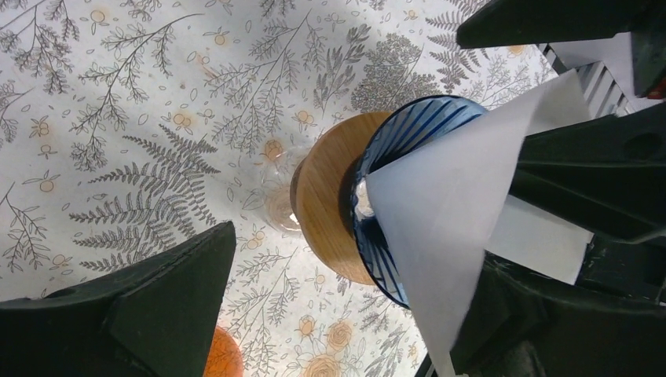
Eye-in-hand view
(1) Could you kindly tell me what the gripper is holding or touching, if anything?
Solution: The gripper is holding a white, paper-like sheet.
(2) The coffee filter @ <448, 228> to the dripper @ <408, 129>, how far?
Solution: 5.9 cm
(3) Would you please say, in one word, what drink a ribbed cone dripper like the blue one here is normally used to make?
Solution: Coffee
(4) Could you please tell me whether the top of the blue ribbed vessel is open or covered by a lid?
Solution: Open, with no lid
(5) I want to know how far the dripper @ <408, 129> is from the camera.
Solution: 15.2 cm
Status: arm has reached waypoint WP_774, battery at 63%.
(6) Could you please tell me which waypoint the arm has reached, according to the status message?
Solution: The arm has reached waypoint WP_774.
